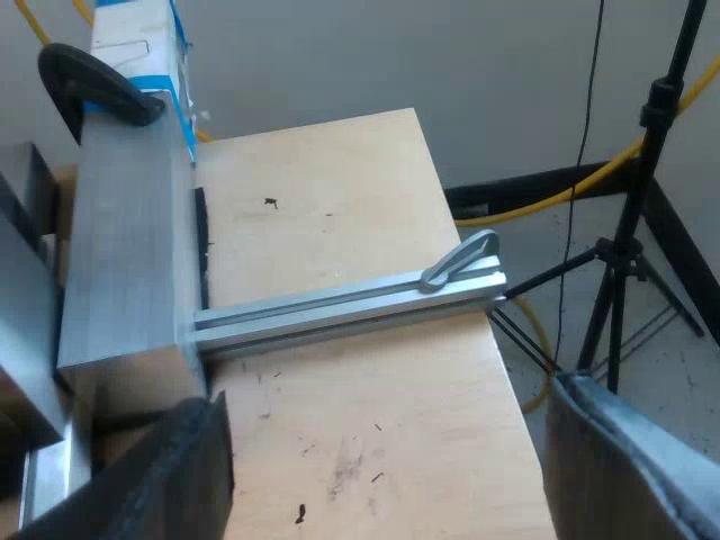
i need the depth for the bare wooden table at (338, 203)
approximately 635 millimeters

Could you estimate how far point (457, 298) is from the camera?
approximately 535 millimeters

distance from camera to the tripod at (637, 201)?
approximately 929 millimeters

Seen from the camera, which is farther off, point (514, 257) or point (286, 493)?
point (514, 257)

From where this photo was taken, how far away is point (563, 385)?
approximately 110 millimeters

how far away is point (308, 375) from the camera in this shot
approximately 523 millimeters

Is point (213, 413) less than 200 millimeters out from the lens?
yes

